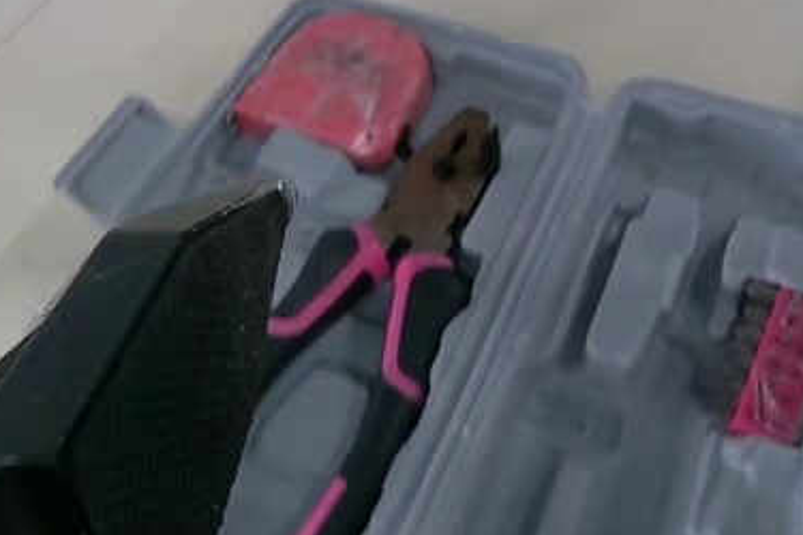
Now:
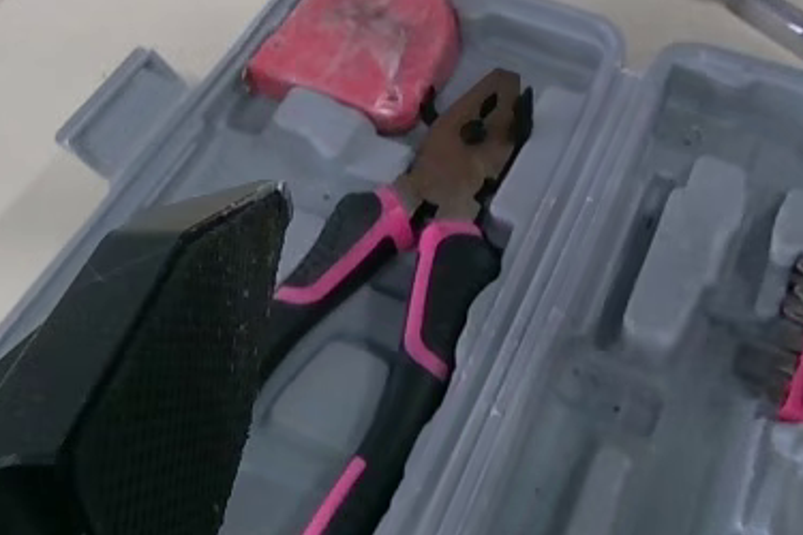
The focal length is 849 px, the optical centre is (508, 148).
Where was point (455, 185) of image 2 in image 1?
[428, 219]
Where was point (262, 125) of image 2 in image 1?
[247, 164]
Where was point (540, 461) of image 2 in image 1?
[509, 477]
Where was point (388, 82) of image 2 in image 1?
[366, 122]
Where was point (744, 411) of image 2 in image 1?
[697, 427]
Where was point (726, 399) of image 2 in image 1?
[682, 415]
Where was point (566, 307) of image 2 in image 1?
[531, 333]
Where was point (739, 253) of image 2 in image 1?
[694, 279]
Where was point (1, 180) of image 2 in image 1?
out of view
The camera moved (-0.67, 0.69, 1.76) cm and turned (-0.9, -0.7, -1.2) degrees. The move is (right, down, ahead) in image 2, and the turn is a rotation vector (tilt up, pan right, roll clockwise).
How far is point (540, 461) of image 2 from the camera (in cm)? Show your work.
Same point in image 1: (509, 477)
Lens distortion: small
Corrected for the turn = (509, 477) rotated by (0.9, 0.7, 1.2) degrees = (513, 462)
Shift in x = 513 - 540 = -27 px
Pixels from centre = 513 - 508 = 5 px
Depth = (focal length · move right - pixels from centre · move ahead) / shift = (849 · (-0.67) - 5 · 1.76) / (-27) = (-568.83 - 8.8) / (-27) = -577.63 / (-27) = 21.4 cm
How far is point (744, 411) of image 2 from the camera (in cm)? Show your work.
Same point in image 1: (697, 427)
Lens distortion: small
Corrected for the turn = (697, 427) rotated by (0.9, 0.7, 1.2) degrees = (701, 417)
Shift in x = 701 - 744 = -43 px
Pixels from centre = 701 - 508 = 193 px
Depth = (focal length · move right - pixels from centre · move ahead) / shift = (849 · (-0.67) - 193 · 1.76) / (-43) = (-568.83 - 339.68) / (-43) = -908.51 / (-43) = 21.1 cm
